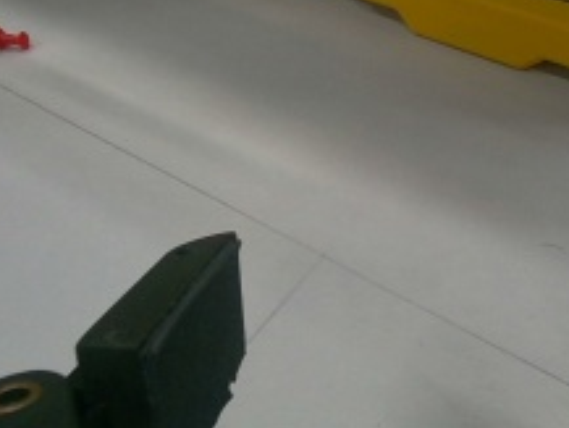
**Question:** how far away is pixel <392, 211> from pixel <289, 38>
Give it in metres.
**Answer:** Roughly 0.10 m.

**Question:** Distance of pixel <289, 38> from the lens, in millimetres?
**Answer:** Roughly 246 mm.

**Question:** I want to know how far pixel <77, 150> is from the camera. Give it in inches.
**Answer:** Roughly 8 in.

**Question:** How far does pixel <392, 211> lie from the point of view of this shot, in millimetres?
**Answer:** Roughly 177 mm.

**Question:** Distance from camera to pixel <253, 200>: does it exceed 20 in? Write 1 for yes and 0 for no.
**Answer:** 0

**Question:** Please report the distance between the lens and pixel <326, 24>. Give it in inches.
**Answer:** Roughly 10 in.

